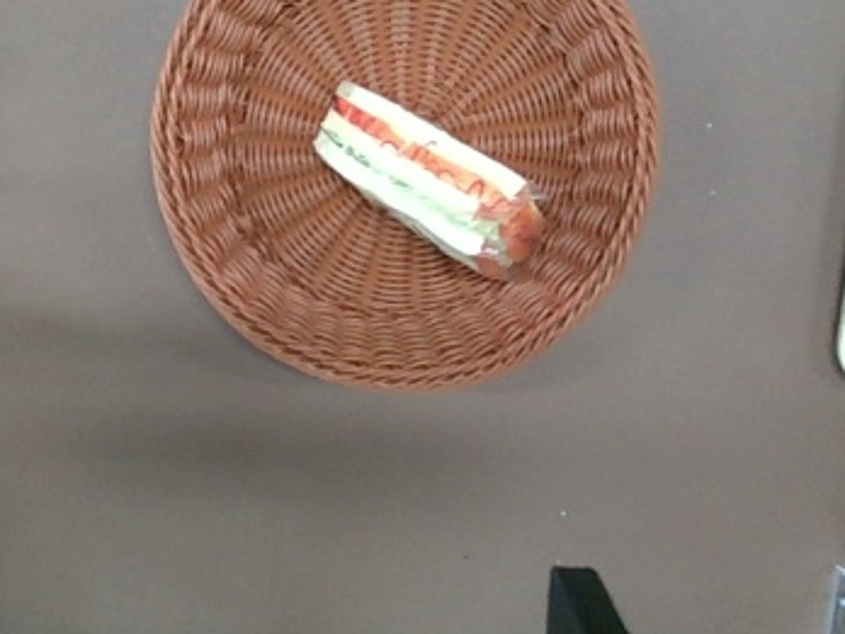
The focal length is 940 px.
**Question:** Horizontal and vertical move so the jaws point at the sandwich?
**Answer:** Shift 0.058 meters right and 0.048 meters up.

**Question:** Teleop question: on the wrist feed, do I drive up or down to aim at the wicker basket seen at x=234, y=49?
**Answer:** Head up to aim at the wicker basket.

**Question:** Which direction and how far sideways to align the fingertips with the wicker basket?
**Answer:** My estimate is 0.054 meters left.

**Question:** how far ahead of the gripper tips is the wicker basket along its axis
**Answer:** Roughly 0.426 meters ahead of the tips.

